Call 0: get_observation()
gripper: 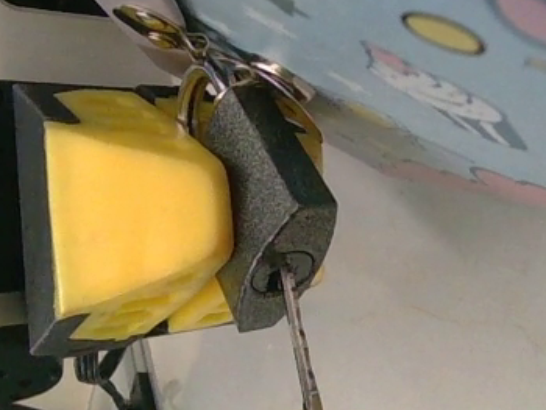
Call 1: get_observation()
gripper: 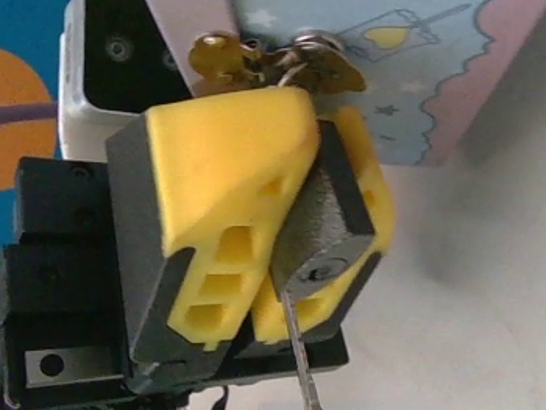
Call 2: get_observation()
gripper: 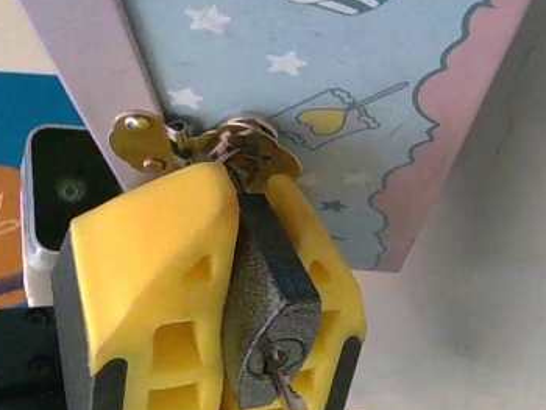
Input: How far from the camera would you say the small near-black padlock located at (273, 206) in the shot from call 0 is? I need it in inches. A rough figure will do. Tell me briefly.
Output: 4 in.
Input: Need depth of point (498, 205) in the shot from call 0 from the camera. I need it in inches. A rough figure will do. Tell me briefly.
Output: It's about 7 in away.
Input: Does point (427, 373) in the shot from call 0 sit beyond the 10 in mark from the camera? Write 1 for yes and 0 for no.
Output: 0
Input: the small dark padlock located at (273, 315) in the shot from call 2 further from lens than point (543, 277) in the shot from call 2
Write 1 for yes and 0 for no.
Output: 0
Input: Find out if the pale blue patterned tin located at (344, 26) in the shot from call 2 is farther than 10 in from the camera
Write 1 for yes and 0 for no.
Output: 0
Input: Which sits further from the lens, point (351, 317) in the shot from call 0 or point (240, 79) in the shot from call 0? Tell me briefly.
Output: Point (351, 317) in the shot from call 0 is farther.
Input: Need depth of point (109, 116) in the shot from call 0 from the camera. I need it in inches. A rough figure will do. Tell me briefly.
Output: Depth: 5 in.
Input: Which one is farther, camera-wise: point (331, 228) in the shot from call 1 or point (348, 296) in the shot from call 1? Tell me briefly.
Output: Point (348, 296) in the shot from call 1 is the farther one.
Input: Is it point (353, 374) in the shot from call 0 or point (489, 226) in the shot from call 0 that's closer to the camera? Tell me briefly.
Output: Point (489, 226) in the shot from call 0, by the look of it.
